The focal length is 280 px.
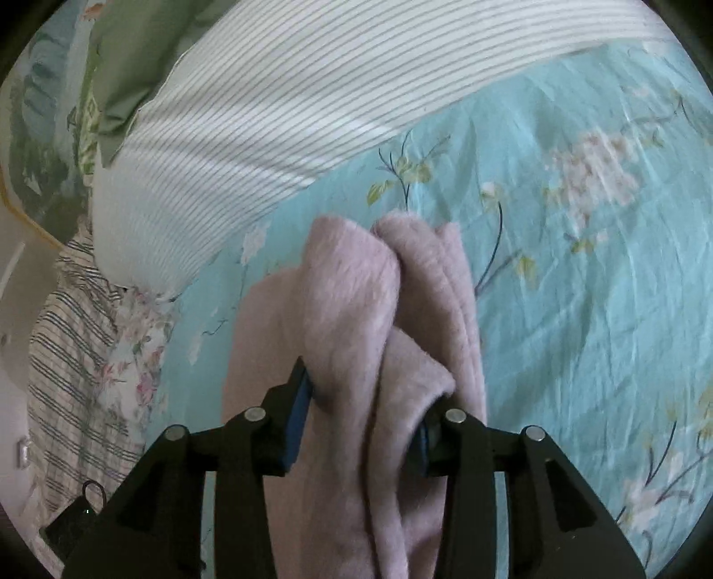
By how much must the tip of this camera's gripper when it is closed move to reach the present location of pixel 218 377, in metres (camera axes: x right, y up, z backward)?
(-0.204, -0.088, -0.237)

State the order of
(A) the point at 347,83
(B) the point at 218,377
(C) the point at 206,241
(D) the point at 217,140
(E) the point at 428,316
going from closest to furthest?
(E) the point at 428,316, (A) the point at 347,83, (D) the point at 217,140, (B) the point at 218,377, (C) the point at 206,241

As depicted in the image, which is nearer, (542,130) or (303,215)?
(542,130)

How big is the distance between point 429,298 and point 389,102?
251 millimetres

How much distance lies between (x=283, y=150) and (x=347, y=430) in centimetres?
33.6

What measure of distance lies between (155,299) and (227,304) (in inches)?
19.30

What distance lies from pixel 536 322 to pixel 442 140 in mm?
178

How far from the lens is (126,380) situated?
1.832 feet

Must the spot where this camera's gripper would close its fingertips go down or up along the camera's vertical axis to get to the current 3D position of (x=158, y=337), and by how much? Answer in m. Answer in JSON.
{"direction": "down", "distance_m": 0.082}

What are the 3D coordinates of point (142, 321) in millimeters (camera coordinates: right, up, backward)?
(-621, -79, -636)

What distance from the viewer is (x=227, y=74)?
0.739 ft

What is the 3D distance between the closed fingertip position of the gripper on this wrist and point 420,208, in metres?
0.135

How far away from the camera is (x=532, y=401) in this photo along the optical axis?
105mm

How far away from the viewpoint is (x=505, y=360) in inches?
4.85

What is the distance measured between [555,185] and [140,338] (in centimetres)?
90.1

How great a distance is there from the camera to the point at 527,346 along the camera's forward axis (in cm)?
11.7

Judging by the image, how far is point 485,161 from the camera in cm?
17.0

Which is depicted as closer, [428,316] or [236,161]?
[428,316]

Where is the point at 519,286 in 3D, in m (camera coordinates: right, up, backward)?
(0.090, 0.004, -0.130)

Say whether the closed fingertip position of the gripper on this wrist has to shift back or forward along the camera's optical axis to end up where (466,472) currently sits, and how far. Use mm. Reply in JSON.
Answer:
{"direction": "back", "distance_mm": 75}

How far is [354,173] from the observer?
0.285m

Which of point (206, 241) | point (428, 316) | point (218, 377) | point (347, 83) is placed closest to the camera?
point (428, 316)

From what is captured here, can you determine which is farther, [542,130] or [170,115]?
[170,115]

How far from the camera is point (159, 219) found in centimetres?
41.4

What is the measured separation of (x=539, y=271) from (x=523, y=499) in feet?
0.378

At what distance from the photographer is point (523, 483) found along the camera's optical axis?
0.052 m

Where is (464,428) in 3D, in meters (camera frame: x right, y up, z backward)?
(0.033, -0.040, -0.071)
